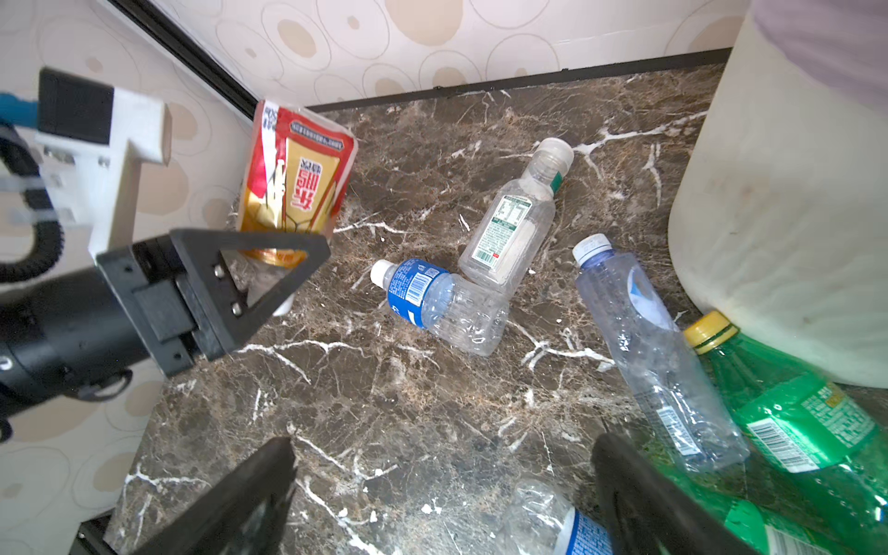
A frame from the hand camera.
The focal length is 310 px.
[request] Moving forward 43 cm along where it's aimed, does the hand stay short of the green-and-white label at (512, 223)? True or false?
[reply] false
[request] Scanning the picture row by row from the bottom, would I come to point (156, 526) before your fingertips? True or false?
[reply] true
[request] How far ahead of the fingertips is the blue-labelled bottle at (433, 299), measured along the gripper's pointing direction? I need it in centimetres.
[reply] 20 cm
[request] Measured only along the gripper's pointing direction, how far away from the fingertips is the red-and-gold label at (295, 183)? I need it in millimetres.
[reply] 134 mm
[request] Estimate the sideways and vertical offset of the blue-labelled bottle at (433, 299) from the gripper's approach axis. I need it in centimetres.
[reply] left 1 cm, then down 7 cm
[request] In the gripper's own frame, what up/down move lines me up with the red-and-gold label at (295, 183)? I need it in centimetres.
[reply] up 5 cm
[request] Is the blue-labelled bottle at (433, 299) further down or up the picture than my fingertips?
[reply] up
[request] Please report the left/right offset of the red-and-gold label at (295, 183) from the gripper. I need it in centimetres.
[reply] left 9 cm
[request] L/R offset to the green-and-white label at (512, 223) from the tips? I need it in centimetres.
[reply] right 7 cm
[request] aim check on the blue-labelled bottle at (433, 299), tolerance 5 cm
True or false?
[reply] false
